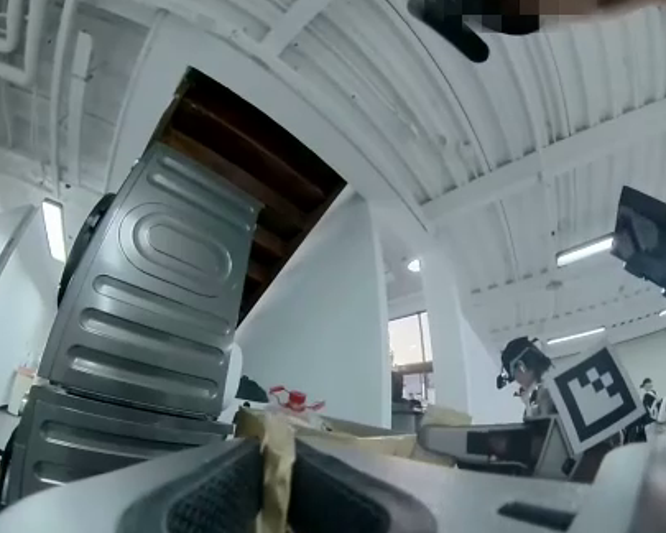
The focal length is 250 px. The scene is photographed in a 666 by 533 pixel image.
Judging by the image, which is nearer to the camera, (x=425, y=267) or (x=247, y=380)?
(x=247, y=380)

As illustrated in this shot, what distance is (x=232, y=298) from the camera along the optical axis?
0.71 meters

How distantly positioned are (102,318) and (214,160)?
52.07 inches

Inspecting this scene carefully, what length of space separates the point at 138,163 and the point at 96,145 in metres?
1.47

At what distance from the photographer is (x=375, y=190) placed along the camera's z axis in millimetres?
1797

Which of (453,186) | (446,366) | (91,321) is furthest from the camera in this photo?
(453,186)

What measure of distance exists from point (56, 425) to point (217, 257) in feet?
2.05

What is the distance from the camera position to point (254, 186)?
164.0 centimetres

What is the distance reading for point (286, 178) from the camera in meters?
1.72

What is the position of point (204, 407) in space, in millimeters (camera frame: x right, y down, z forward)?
(-322, 359, 511)

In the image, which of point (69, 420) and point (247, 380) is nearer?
point (69, 420)

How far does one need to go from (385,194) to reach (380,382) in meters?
1.27

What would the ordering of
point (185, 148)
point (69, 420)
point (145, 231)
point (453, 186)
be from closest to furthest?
point (69, 420) < point (145, 231) < point (185, 148) < point (453, 186)

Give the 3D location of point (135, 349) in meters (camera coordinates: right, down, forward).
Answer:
(-0.452, 0.178, 0.434)

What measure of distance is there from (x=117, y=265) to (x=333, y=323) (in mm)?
1256

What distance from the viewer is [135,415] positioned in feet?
1.22

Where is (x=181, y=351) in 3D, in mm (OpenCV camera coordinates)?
(-379, 206, 523)

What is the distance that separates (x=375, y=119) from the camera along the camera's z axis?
5.328 ft

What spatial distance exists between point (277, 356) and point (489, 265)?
2.70 meters

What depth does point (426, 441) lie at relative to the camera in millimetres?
189

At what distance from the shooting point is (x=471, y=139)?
172.7cm

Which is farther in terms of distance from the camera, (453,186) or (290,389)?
(453,186)

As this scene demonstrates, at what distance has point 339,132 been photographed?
4.731 ft
